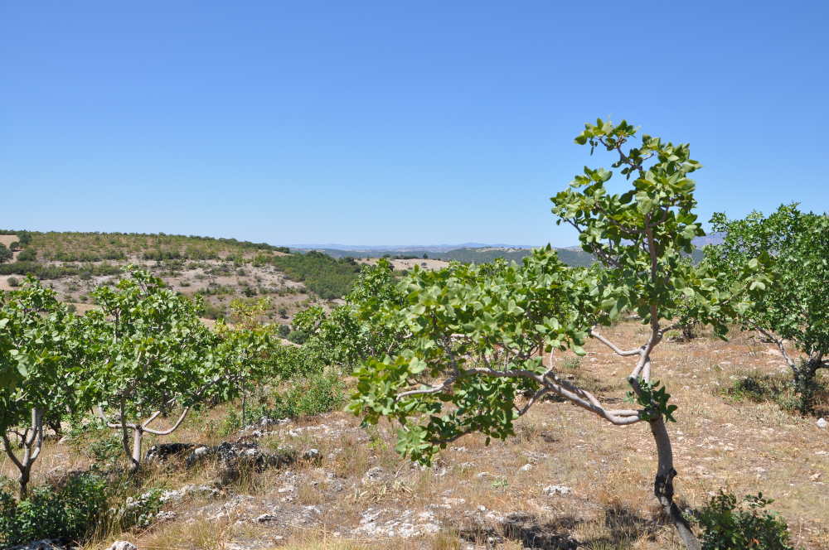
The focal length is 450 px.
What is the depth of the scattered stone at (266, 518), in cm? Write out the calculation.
Edge pixels: (253, 520), (276, 515)
Physical span ≈ 29.3 cm
Apparent span = √((276 - 253)² + (520 - 515)²) = 24 px
Depth = focal length × physical span / apparent span = 450 × 29.3 / 24 = 549.4 cm
